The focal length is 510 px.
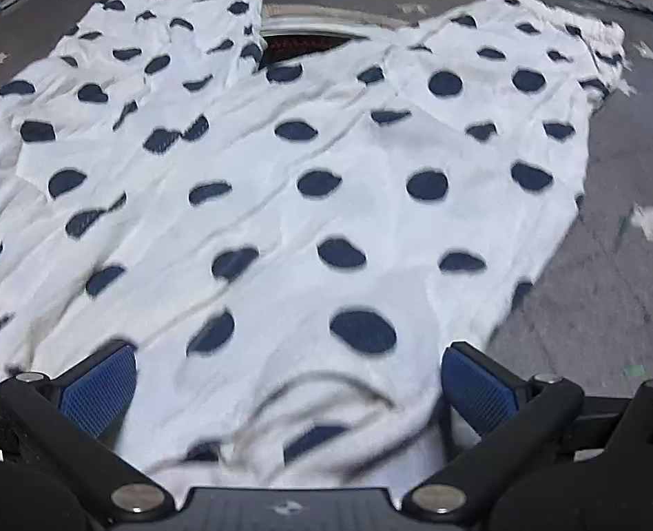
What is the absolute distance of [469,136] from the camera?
0.250 m

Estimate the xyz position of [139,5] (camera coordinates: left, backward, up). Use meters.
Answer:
(0.160, -0.379, 0.223)

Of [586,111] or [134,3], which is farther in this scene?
[134,3]

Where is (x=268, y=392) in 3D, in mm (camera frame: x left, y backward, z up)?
(18, -158, -41)

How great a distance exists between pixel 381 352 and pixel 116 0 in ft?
1.317

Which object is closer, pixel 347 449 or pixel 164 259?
pixel 347 449

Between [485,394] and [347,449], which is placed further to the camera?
[347,449]

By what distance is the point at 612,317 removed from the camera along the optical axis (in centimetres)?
18.1

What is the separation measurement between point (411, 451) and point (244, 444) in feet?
0.170

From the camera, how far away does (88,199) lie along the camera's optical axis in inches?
8.67

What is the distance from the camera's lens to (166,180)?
229 millimetres

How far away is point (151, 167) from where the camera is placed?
9.22 inches

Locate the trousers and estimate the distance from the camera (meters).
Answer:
(288, 175), 0.232 meters

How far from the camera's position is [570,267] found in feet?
0.648

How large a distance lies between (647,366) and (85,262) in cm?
22.8

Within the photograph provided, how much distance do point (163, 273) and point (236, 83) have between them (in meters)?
0.146

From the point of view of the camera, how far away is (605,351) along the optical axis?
171 millimetres

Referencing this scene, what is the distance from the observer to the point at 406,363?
167 mm
